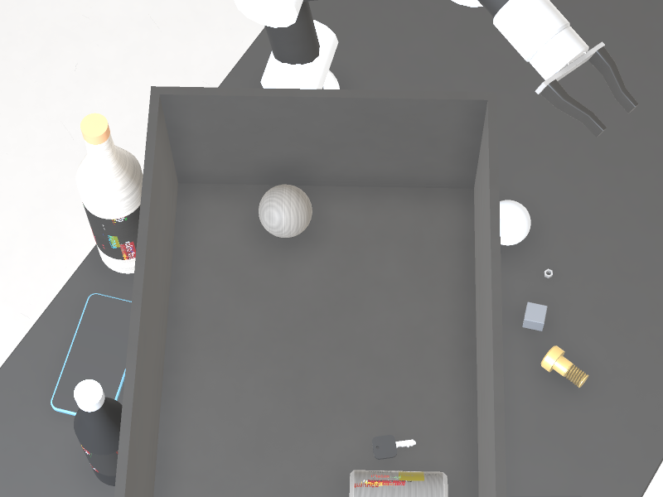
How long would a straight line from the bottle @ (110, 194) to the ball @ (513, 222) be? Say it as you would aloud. fifty centimetres
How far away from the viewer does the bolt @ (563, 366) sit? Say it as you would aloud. one hundred eighty-five centimetres
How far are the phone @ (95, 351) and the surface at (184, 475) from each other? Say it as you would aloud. nineteen centimetres
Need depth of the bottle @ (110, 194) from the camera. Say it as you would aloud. one hundred seventy-six centimetres
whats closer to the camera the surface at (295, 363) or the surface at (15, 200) the surface at (295, 363)
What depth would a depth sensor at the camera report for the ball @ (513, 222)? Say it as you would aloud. one hundred ninety centimetres
